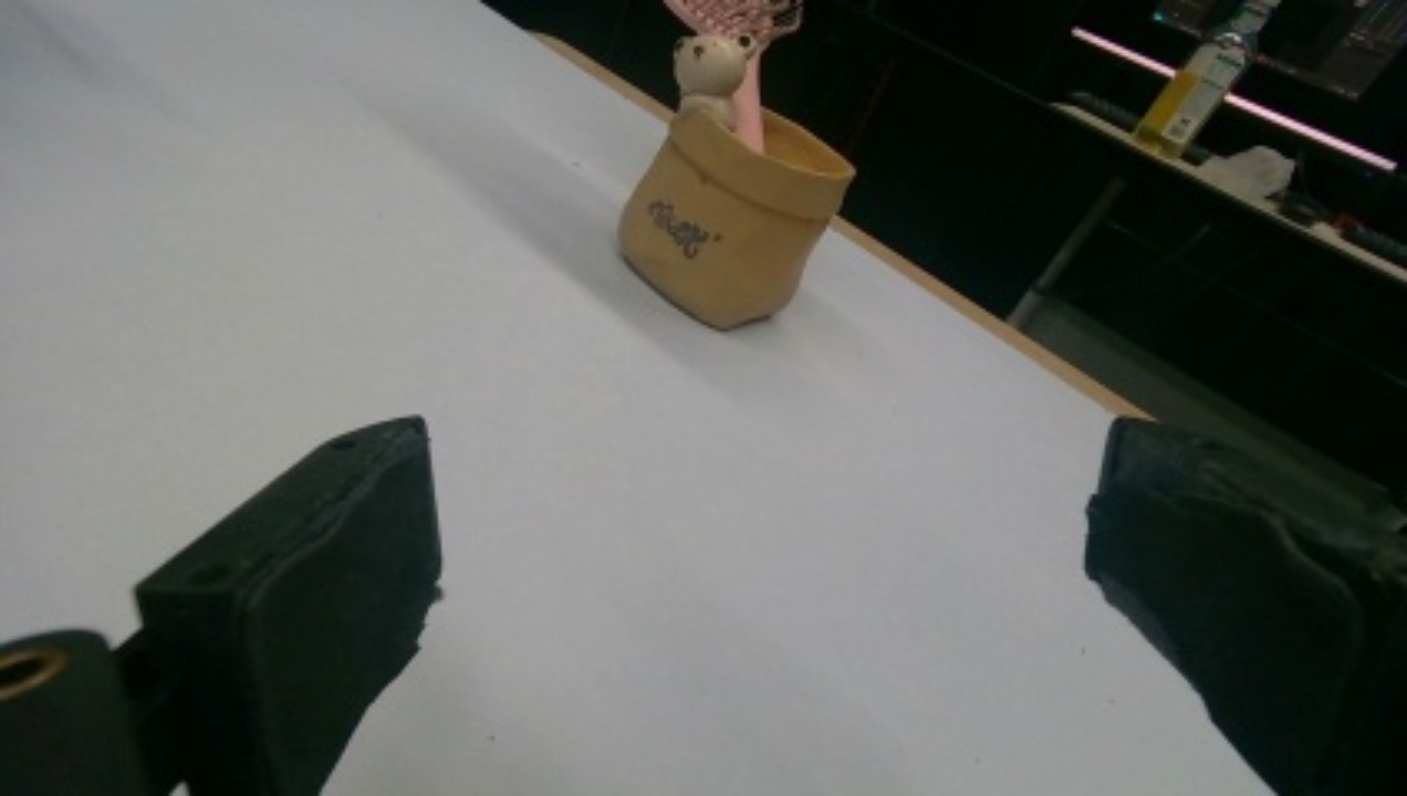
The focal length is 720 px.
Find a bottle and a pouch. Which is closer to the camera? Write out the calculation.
Bottle: pixel (1192, 91), depth ≈ 109.9 cm
Pouch: pixel (731, 207), depth ≈ 28.3 cm
Comparison: 28.3 < 109.9
Answer: pouch
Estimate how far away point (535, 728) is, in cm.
14.8
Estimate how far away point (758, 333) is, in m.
0.325
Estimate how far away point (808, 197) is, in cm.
28.1
